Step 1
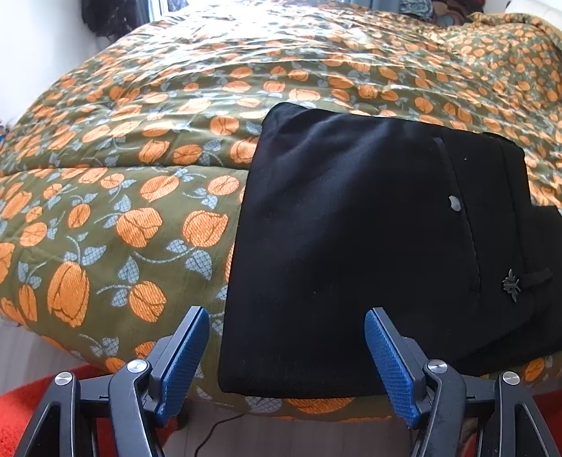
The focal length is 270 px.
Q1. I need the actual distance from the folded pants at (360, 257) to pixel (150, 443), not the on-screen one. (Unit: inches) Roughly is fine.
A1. ~5 inches

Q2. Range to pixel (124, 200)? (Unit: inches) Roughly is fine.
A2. ~9 inches

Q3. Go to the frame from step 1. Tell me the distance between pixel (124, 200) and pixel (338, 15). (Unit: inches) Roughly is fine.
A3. ~49 inches

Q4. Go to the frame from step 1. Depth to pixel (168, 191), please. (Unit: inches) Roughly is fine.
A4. ~9 inches

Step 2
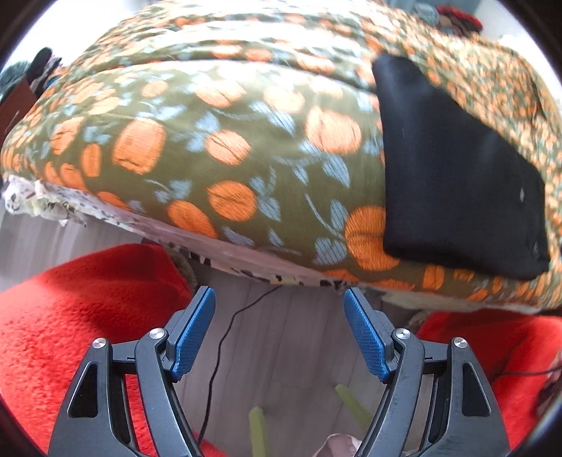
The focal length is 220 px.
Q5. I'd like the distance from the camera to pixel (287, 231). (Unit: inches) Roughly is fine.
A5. ~6 inches

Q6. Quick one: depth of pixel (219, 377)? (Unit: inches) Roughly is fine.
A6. ~20 inches

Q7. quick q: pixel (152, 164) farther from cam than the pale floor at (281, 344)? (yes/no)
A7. No

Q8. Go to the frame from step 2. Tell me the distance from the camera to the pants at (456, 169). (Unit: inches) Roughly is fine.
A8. ~4 inches

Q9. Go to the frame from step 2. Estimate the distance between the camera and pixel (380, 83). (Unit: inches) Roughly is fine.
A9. ~7 inches

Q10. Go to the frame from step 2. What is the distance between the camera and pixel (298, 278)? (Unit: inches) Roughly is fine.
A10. ~12 inches

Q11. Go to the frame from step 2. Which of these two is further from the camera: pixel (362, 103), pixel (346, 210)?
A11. Pixel (362, 103)

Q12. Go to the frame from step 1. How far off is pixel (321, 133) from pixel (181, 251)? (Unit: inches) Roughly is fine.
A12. ~5 inches

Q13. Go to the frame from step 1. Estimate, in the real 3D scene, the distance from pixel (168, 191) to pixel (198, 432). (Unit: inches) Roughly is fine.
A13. ~22 inches

